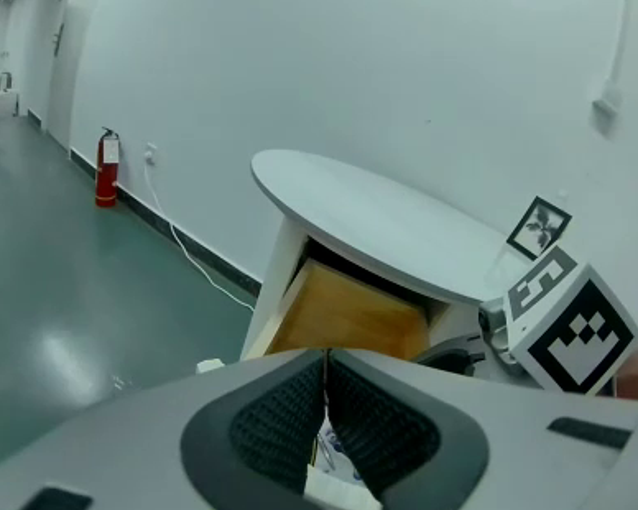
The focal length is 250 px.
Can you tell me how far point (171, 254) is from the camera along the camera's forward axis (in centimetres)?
123.1

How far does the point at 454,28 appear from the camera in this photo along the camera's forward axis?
0.536m

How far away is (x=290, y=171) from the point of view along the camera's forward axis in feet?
1.253

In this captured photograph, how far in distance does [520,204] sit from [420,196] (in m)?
0.372

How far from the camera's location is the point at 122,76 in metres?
1.035

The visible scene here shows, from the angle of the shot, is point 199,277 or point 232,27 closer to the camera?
point 232,27

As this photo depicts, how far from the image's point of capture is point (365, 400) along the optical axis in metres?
0.082

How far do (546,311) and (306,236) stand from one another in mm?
327

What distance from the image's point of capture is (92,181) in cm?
142.2

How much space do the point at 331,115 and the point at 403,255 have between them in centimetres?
71.1

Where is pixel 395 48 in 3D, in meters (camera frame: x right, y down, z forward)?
(0.249, -0.661, 0.624)

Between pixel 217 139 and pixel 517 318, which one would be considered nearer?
pixel 517 318

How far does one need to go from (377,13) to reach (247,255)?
109.5cm

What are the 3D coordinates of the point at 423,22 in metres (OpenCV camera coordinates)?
(0.338, -0.736, 0.559)

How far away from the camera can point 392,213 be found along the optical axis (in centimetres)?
39.0

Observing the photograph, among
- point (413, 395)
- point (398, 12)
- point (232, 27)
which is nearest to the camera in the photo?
point (413, 395)

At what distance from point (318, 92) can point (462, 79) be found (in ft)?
1.599

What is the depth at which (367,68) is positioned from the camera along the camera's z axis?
2.224 feet

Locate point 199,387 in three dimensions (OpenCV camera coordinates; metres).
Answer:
(-0.037, 0.043, 0.071)

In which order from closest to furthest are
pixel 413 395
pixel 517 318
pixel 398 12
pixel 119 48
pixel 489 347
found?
pixel 413 395
pixel 517 318
pixel 489 347
pixel 398 12
pixel 119 48

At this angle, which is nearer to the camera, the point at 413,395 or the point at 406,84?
the point at 413,395

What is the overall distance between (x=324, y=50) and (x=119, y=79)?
1345mm

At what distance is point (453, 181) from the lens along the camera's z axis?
72.8 cm
